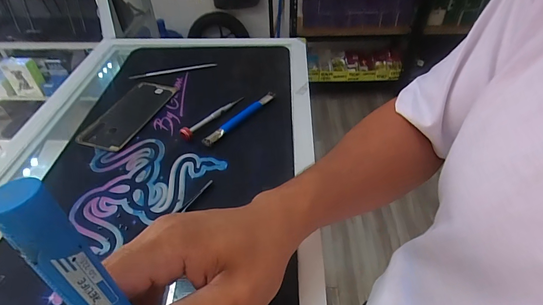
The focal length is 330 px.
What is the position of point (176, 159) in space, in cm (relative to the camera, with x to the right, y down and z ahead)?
(-11.9, 0.8, 40.9)

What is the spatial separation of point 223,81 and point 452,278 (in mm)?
433

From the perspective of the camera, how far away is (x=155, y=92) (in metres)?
0.514

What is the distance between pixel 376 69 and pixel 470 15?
0.642 m

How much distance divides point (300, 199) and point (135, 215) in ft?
0.648

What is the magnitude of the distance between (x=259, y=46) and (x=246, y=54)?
2.9 cm

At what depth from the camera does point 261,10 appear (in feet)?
8.022

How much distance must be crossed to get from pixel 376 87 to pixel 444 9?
59.2cm

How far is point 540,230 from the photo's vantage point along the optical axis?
158 mm

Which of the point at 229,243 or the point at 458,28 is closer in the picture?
the point at 229,243

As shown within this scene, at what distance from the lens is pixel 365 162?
30.6cm

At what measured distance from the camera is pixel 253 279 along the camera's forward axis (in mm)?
190

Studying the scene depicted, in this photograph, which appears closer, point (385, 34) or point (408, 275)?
point (408, 275)

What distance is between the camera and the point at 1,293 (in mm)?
291

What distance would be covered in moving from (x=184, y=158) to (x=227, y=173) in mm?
64

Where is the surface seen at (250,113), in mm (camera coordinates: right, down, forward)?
(-29, -53, 451)

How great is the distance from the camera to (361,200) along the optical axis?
314mm

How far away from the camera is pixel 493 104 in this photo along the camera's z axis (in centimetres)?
21.3

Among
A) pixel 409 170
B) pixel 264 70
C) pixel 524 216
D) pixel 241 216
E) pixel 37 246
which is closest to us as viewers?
pixel 37 246

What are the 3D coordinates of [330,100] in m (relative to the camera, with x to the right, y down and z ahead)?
(0.379, -0.335, 2.113)

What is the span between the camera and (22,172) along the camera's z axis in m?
0.442

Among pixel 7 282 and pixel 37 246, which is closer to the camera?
pixel 37 246

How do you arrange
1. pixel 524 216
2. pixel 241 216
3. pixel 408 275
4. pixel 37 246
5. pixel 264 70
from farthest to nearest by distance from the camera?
1. pixel 264 70
2. pixel 408 275
3. pixel 241 216
4. pixel 524 216
5. pixel 37 246
